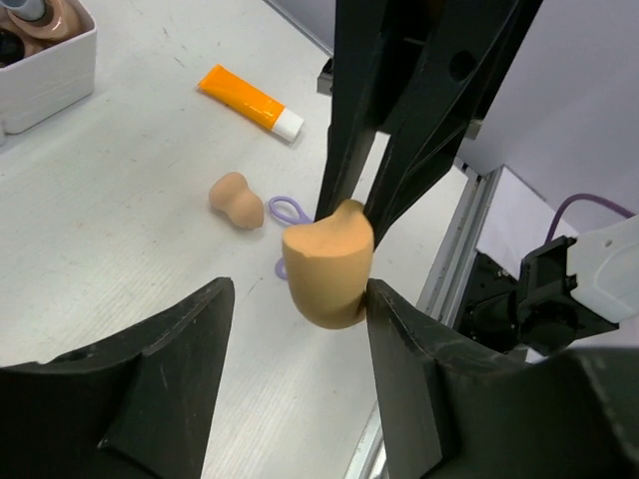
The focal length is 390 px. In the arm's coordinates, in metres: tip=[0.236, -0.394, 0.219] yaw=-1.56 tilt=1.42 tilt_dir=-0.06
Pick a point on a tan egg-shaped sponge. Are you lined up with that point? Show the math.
Tan egg-shaped sponge: pixel (327, 264)
Going straight down, the gripper lands at: (298, 287)
Error right in the picture ≈ -0.001 m
Error up in the picture ≈ -0.002 m
Picture right, in the arm's axes = (cos(yaw), sin(yaw)) = (cos(-1.56), sin(-1.56)) = (0.011, -1.000)
Picture up, in the arm's axes = (-sin(yaw), cos(yaw)) = (1.000, 0.011)
Move = error right · picture right + error up · picture up = -0.001 · (0.011, -1.000) + (-0.002) · (1.000, 0.011) = (-0.002, 0.001) m
Target = tip + move = (0.236, -0.394) + (-0.002, 0.001) = (0.234, -0.393) m
Distance to move = √((-0.002)² + 0.001²) = 0.002 m
Lined up (within 0.02 m)? 0.002 < 0.02, so yes
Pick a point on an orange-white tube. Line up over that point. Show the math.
Orange-white tube: pixel (250, 100)
Going straight down, the gripper lands at: (298, 287)
Error right in the picture ≈ 0.008 m (measured in the arm's xy plane; from this camera angle, the point appears left of the landing spot)
Error up in the picture ≈ 0.284 m
Picture right, in the arm's axes = (cos(yaw), sin(yaw)) = (cos(-1.56), sin(-1.56)) = (0.011, -1.000)
Picture up, in the arm's axes = (-sin(yaw), cos(yaw)) = (1.000, 0.011)
Move = error right · picture right + error up · picture up = 0.008 · (0.011, -1.000) + 0.284 · (1.000, 0.011) = (0.284, -0.005) m
Target = tip + move = (0.236, -0.394) + (0.284, -0.005) = (0.520, -0.399) m
Distance to move = √(0.284² + (-0.005)²) = 0.284 m
Already lined up (within 0.02 m)? 0.284 ≥ 0.02, so no
